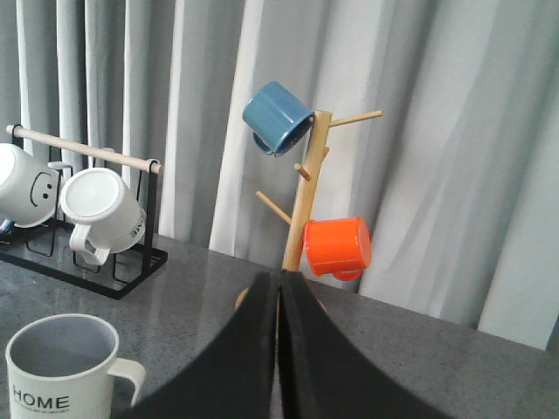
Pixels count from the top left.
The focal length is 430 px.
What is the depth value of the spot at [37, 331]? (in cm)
36.6 cm.
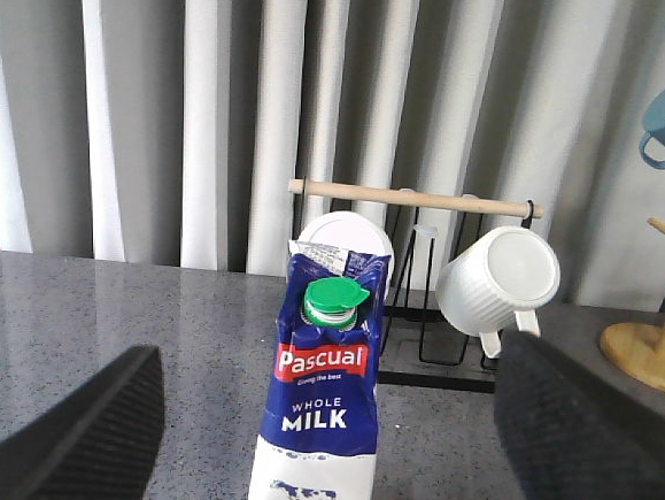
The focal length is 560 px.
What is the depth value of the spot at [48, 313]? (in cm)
59.8 cm.
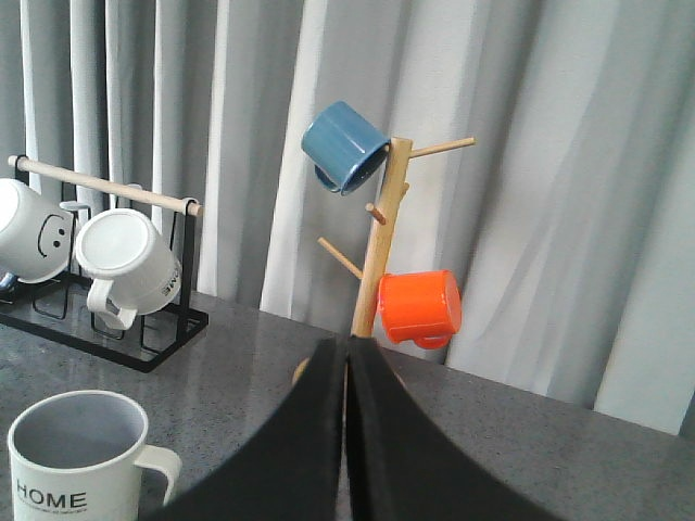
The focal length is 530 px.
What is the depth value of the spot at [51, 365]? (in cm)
56.4 cm.
